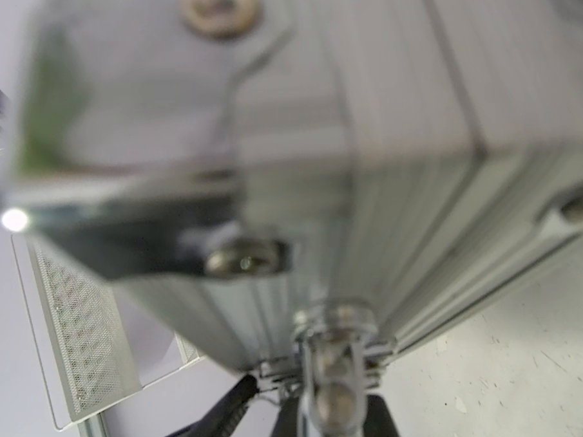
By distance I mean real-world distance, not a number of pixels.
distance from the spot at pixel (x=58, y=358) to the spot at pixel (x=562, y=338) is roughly 68 centimeters
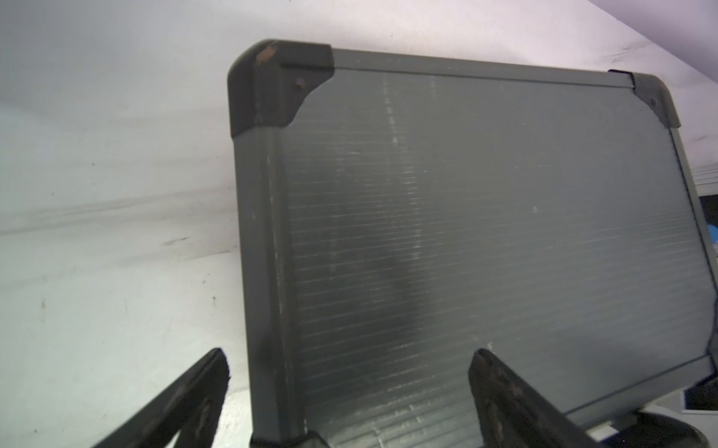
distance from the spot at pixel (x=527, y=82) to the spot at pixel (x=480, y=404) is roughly 17 centimeters
